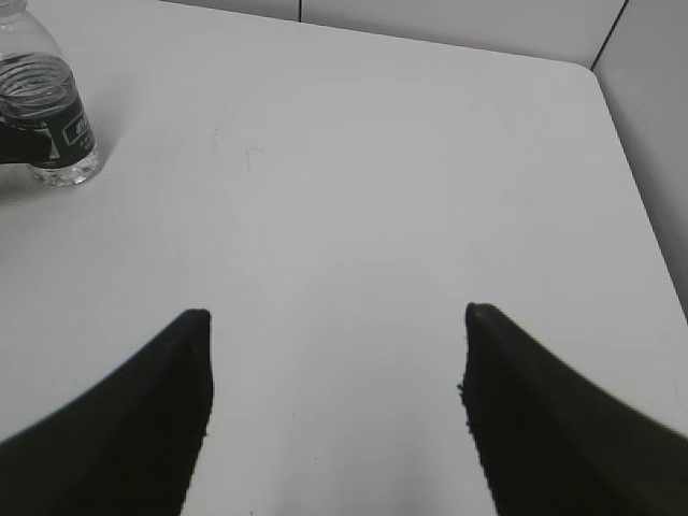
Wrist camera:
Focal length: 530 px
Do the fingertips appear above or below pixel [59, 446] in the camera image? The fingertips appear above pixel [59, 446] in the camera image.
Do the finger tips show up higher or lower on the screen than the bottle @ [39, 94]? The finger tips are lower in the photo.
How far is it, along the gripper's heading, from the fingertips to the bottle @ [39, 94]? About 0.306 metres along the axis.
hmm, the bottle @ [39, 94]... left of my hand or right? Left for the bottle @ [39, 94].
